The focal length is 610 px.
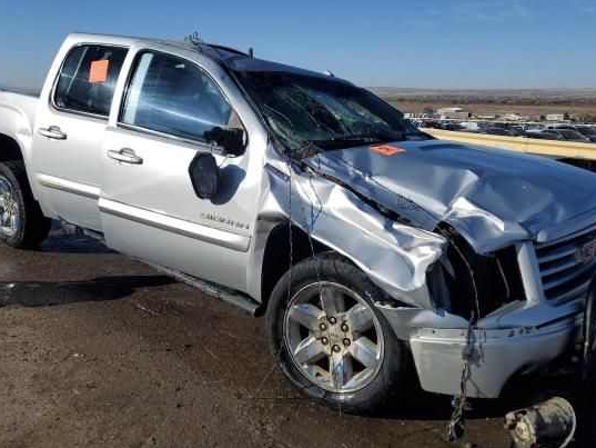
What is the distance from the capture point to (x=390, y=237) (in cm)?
274

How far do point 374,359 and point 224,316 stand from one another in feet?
5.67

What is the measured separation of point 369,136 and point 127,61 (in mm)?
1750

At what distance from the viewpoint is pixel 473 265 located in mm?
2721

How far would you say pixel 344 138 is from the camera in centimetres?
379

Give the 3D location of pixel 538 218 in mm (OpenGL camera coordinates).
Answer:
(1120, 26, -2858)

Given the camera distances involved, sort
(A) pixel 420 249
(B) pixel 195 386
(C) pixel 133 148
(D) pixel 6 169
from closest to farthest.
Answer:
(A) pixel 420 249 < (B) pixel 195 386 < (C) pixel 133 148 < (D) pixel 6 169

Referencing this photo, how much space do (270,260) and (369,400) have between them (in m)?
0.95

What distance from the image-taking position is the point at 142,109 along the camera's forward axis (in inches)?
160

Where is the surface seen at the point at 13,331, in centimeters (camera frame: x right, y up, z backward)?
(-185, -70, -396)

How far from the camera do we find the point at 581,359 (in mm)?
2835

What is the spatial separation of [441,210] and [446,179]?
30 centimetres

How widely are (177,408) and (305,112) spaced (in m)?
1.92

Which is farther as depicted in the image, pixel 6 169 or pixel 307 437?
pixel 6 169

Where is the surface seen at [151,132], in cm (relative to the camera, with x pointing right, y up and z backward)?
(-94, 59, -393)

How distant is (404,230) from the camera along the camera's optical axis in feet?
9.05

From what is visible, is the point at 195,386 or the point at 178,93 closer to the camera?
the point at 195,386

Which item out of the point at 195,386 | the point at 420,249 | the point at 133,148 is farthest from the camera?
the point at 133,148

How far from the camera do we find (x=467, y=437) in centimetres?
297

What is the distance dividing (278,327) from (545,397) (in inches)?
53.8

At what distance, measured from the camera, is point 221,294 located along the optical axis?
12.1ft

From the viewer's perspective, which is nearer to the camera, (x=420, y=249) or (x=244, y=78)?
(x=420, y=249)

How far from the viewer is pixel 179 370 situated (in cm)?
351
